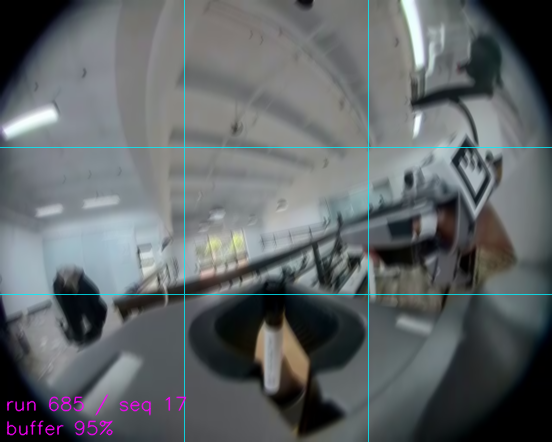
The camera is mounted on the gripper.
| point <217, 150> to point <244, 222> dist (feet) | 13.2 |
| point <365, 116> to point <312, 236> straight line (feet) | 15.9 |
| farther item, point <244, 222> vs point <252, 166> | point <244, 222> |
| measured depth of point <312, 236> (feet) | 19.2 |
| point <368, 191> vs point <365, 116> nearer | point <365, 116> |
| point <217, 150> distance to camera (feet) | 10.0 |
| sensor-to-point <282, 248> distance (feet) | 20.6 |
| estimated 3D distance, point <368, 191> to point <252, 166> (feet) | 17.2 |
